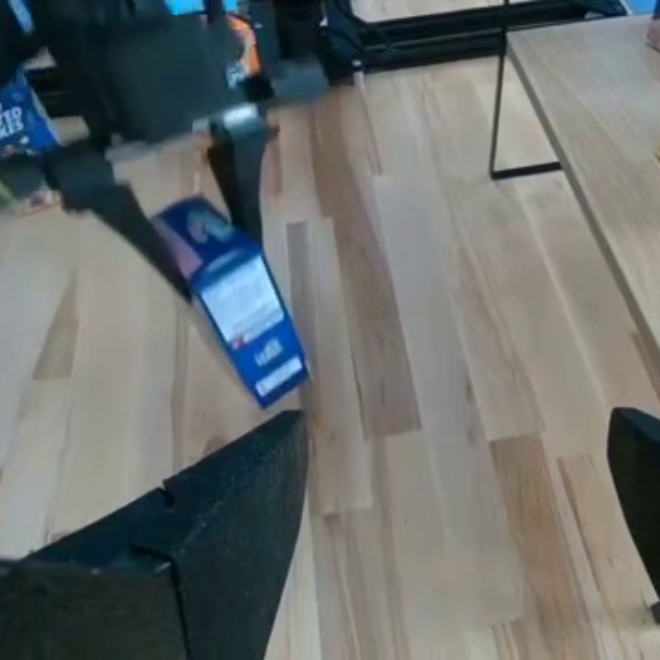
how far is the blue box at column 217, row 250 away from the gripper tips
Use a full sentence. The gap between the jaw tips and the blue box at column 217, row 250 is about 9.4 inches.
